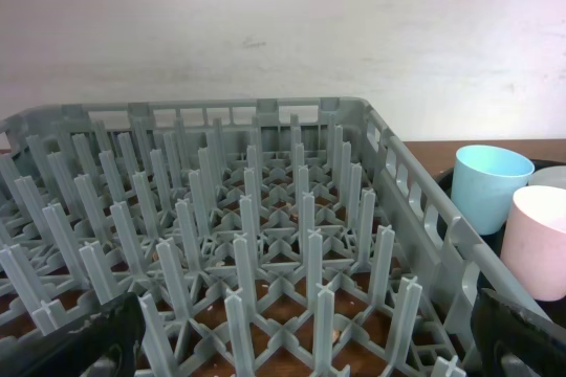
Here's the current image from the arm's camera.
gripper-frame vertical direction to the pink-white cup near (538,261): down
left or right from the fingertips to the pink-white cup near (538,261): right
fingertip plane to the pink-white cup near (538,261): 6.6 in
